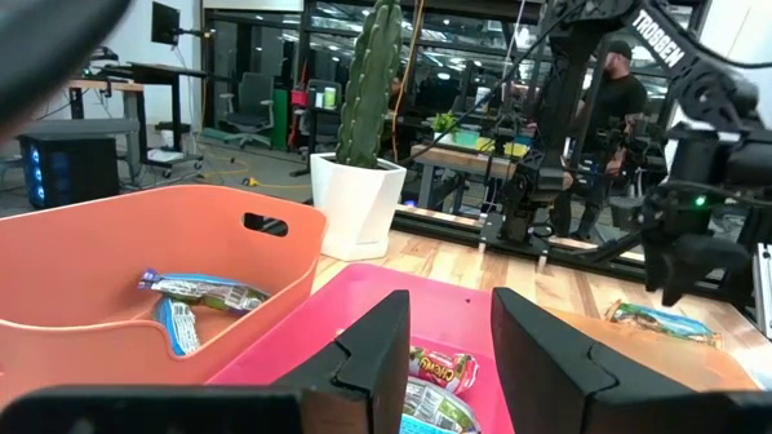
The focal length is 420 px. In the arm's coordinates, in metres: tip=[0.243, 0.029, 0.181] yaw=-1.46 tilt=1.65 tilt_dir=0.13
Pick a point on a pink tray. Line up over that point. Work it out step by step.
Pink tray: pixel (451, 291)
Where the gripper would land: below the picture
Error right in the picture ≈ 0.046 m
Error up in the picture ≈ 0.320 m
Picture right, in the arm's axes = (cos(yaw), sin(yaw)) = (cos(-1.46), sin(-1.46)) = (0.111, -0.994)
Picture up, in the arm's axes = (-sin(yaw), cos(yaw)) = (0.994, 0.111)
Move = error right * picture right + error up * picture up = 0.046 * (0.111, -0.994) + 0.320 * (0.994, 0.111) = (0.323, -0.010) m
Target = tip + move = (0.243, 0.029) + (0.323, -0.010) = (0.566, 0.019) m
Distance to move = sqrt(0.323^2 + (-0.010)^2) = 0.323 m
Lined up before moving (within 0.02 m)? 0.323 >= 0.02, so no
